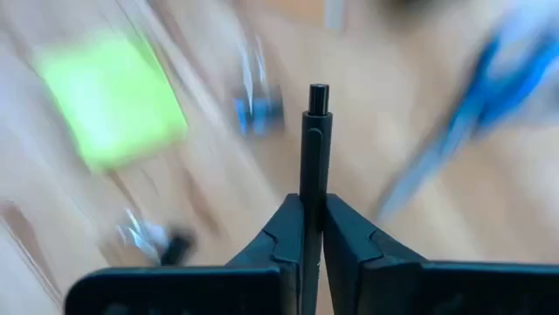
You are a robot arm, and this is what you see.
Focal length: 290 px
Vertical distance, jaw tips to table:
0.098 metres
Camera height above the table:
0.207 metres
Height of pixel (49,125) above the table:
0.000 metres
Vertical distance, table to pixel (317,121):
0.116 metres
